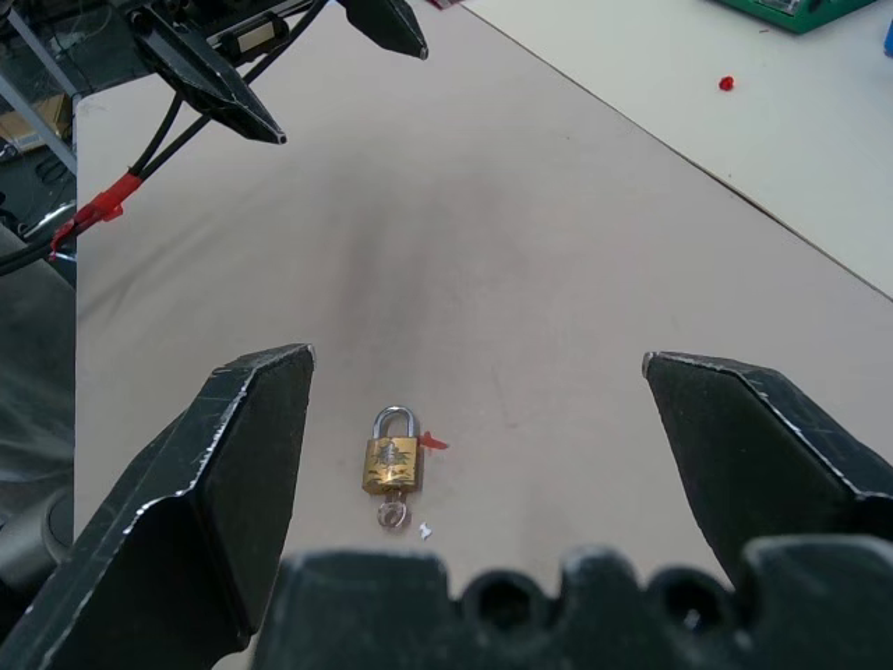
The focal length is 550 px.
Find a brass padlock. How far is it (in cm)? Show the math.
Location: (392, 471)
Edge pixels: (365, 464), (421, 468)
Size in pixels = sqrt((421 - 365)^2 + (468 - 464)^2) = 56 px
Physical size: about 2.4 cm
Distance = focal length * physical size / size in pixels = 550 * 2.4 / 56 = 23.6 cm
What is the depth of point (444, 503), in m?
0.228
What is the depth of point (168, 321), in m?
0.335
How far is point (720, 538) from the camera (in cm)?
7.9
